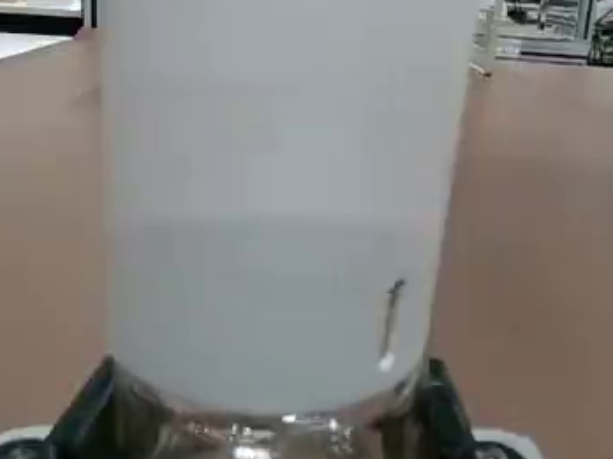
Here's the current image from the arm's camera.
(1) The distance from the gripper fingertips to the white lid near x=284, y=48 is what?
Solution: 8.7 cm
